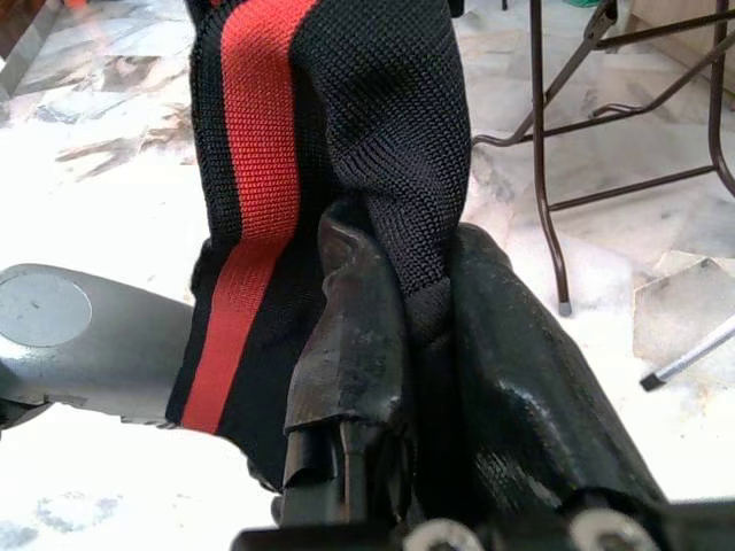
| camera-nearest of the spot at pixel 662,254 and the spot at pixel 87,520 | spot at pixel 87,520 |
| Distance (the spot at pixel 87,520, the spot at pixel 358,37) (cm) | 99.7 |
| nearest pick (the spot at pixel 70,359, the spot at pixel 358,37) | spot at pixel 358,37 |
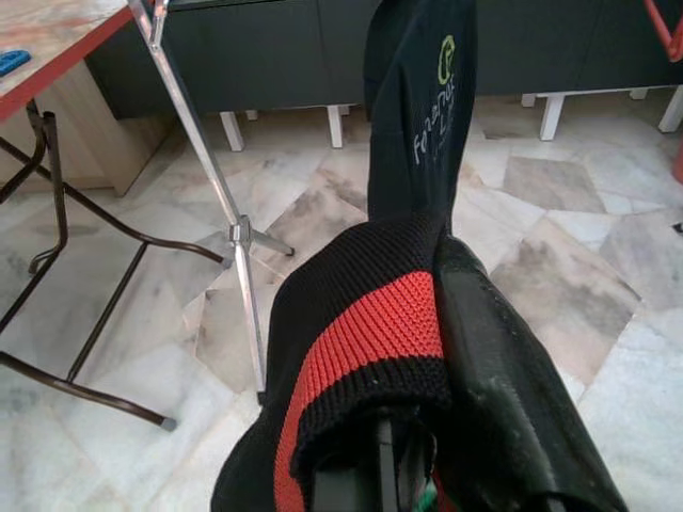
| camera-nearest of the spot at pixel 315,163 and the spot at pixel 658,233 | spot at pixel 658,233 |
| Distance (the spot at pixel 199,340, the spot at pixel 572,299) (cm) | 90.0 |
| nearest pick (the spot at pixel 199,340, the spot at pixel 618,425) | spot at pixel 618,425 |
